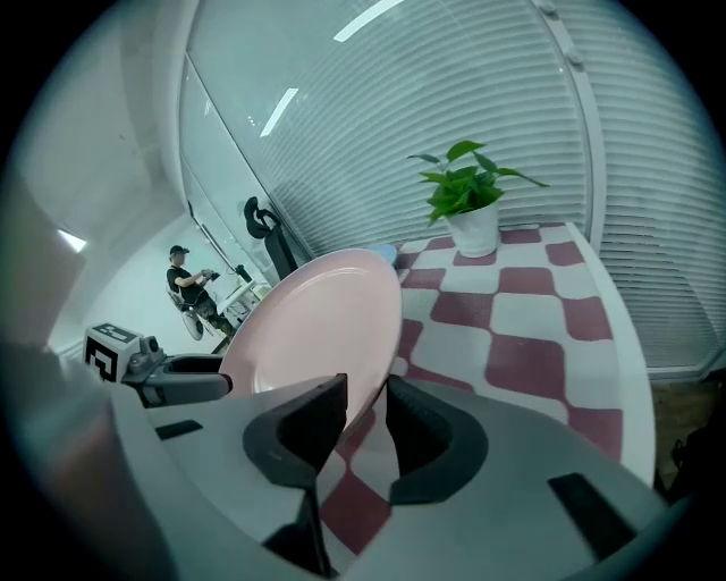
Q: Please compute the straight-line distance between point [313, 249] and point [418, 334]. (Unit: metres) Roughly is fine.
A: about 0.79 m
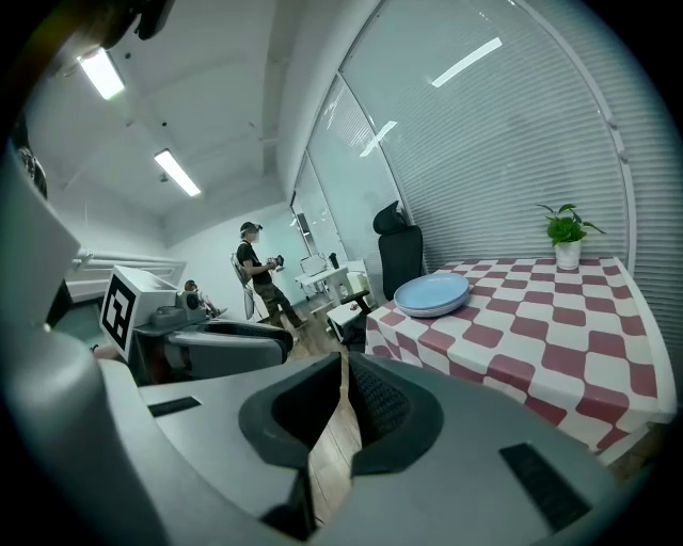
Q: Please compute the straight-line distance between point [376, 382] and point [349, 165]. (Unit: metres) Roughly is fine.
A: about 1.54 m
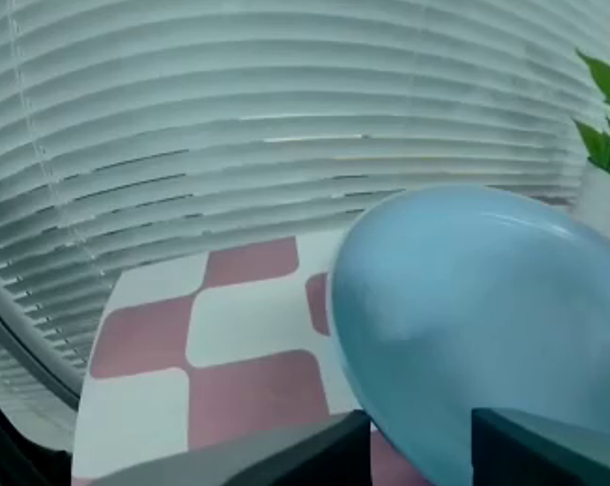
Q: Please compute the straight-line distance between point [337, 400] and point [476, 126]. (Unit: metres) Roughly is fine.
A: about 0.33 m
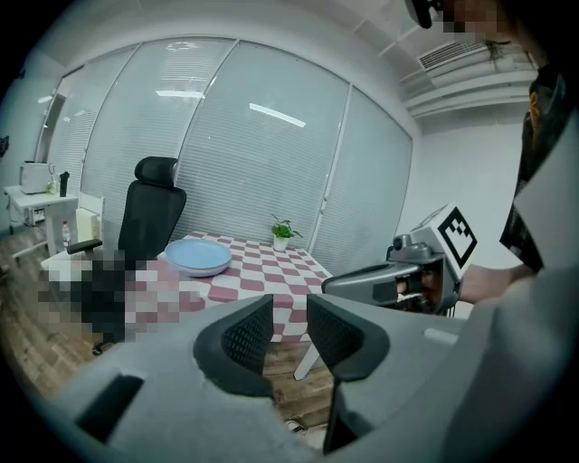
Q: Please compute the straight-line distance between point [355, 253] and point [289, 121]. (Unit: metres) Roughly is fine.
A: about 1.30 m
